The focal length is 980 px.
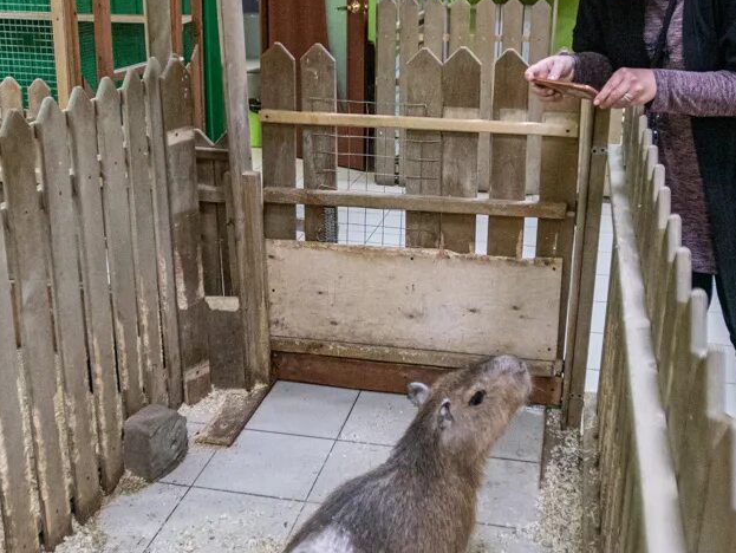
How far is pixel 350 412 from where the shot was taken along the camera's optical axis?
3346 millimetres

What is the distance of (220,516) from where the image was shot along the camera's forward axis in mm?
2725

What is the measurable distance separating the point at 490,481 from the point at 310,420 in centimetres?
66

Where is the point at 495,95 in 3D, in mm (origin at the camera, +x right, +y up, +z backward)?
(398, 573, -3134)

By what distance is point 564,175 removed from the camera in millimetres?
3117

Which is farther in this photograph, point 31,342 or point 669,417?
point 31,342

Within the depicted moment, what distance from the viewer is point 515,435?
10.7 feet

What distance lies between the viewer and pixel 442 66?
319 cm

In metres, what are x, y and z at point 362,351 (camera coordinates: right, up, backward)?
(-0.02, -0.26, -3.42)

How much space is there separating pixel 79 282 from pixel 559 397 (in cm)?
167

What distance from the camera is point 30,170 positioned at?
229cm

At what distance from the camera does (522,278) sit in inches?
127

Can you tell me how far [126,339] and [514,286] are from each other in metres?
1.26

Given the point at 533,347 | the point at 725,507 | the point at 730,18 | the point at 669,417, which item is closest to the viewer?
the point at 725,507

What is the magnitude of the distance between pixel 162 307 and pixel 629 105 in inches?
62.2

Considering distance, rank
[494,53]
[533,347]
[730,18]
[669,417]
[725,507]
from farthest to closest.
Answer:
[494,53]
[533,347]
[730,18]
[669,417]
[725,507]

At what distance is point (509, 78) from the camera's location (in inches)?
122

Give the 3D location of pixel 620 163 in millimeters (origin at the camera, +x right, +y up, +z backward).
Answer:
(733, 331, -2943)

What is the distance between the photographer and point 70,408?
2568 millimetres

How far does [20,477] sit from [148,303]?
0.81 metres

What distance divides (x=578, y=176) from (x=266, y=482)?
1354 mm

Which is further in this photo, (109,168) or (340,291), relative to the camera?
(340,291)

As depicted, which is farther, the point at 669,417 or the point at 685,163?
the point at 685,163
